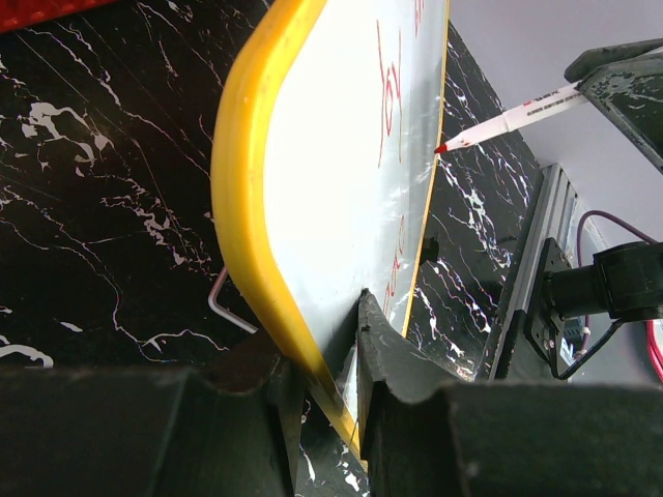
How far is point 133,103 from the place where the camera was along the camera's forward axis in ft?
0.837

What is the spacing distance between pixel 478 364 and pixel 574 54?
51.7 centimetres

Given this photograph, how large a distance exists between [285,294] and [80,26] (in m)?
0.266

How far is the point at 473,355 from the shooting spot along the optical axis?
1.347 feet

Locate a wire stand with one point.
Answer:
[223,311]

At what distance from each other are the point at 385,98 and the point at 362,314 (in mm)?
81

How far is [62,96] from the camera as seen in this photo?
9.03 inches

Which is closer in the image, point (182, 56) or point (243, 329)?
point (243, 329)

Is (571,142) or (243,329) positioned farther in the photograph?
(571,142)

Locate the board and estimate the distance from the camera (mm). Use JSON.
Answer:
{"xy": [332, 155], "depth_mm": 103}

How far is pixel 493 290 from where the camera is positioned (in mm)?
473

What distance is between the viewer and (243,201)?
6.7 cm

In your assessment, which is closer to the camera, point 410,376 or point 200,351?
point 410,376

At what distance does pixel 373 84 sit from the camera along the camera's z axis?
0.131 m

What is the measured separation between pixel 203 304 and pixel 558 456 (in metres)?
0.239

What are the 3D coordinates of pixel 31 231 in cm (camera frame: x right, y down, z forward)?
(-15.3, -1.1, 20.2)

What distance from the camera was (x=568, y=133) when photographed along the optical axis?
692 millimetres

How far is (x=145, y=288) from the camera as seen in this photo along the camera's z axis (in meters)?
0.229

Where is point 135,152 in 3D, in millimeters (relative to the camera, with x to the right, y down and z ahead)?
(-122, -61, 247)
